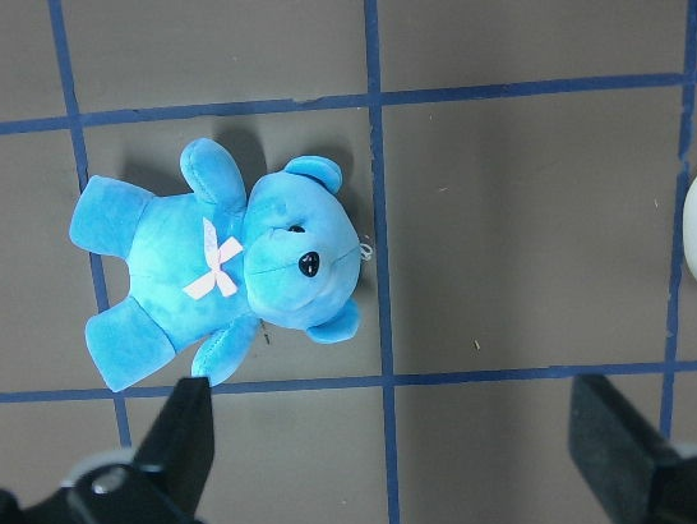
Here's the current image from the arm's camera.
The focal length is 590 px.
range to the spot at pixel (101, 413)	51 cm
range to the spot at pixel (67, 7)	45 cm
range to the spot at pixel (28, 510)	10 cm
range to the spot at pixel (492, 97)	45 cm
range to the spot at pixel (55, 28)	45 cm
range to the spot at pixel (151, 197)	44 cm
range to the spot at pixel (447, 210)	47 cm
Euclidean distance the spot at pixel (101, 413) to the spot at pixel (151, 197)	20 cm
